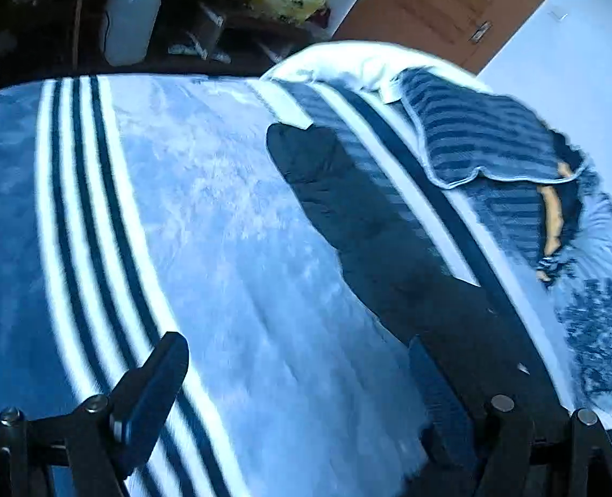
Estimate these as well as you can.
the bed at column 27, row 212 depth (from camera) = 19 cm
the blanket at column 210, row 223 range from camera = 29 cm
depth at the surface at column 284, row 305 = 28 cm
